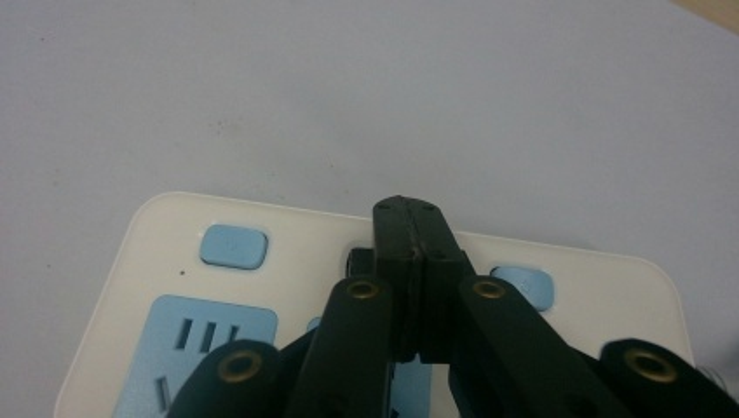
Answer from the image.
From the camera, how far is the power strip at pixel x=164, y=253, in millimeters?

107 mm

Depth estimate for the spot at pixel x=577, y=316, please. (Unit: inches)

4.3 in

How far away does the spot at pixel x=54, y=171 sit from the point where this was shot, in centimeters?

14.7 cm

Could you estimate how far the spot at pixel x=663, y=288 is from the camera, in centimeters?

11.5 cm

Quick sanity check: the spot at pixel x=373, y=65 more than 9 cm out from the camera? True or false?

True

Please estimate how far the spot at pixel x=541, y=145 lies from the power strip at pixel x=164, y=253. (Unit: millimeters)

155 mm

